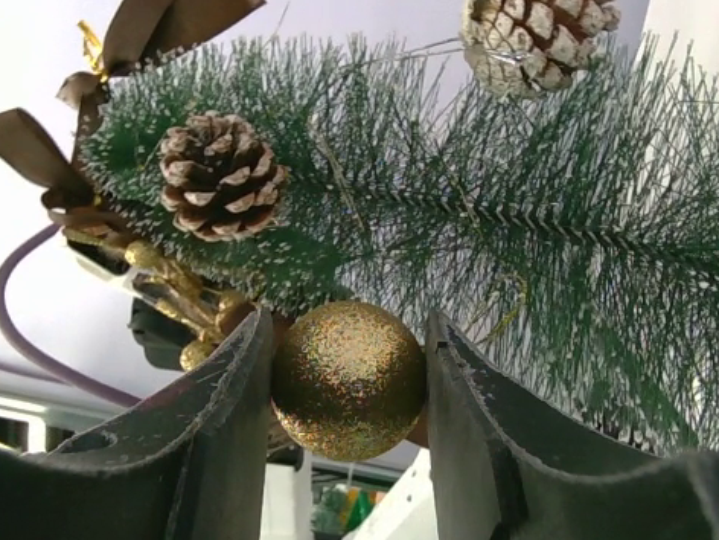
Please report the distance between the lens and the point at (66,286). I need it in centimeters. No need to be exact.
83 centimeters
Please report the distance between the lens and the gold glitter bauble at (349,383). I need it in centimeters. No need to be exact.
12 centimeters
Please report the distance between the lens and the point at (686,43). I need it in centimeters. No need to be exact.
47 centimeters
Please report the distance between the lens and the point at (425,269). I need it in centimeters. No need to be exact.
22 centimeters
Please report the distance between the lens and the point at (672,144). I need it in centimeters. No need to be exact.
18 centimeters
